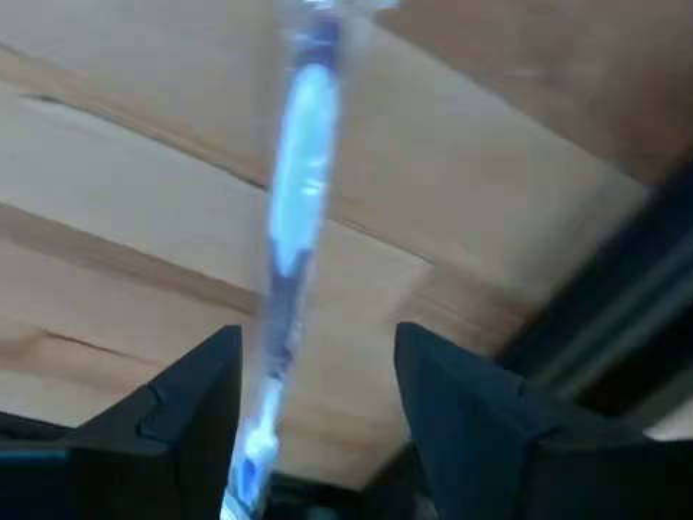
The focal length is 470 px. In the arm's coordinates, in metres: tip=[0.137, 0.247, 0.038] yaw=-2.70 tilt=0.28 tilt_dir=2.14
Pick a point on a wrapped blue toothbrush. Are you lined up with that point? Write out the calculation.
Wrapped blue toothbrush: pixel (295, 217)
Spot straight below the gripper: (313, 245)
Offset right in the image: about -0.005 m
Offset up in the image: about 0.010 m
Image right, in the arm's axes = (cos(yaw), sin(yaw)) = (cos(-2.70), sin(-2.70)) = (-0.904, -0.427)
Image up, in the arm's axes = (-sin(yaw), cos(yaw)) = (0.427, -0.904)
Move = offset right * image right + offset up * image up = -0.005 * (-0.904, -0.427) + 0.010 * (0.427, -0.904) = (0.009, -0.007) m
Target = tip + move = (0.137, 0.247) + (0.009, -0.007) = (0.146, 0.240) m
Length of the move = sqrt(0.009^2 + (-0.007)^2) = 0.011 m
Lined up (within 0.02 m)? 0.011 < 0.02, so yes
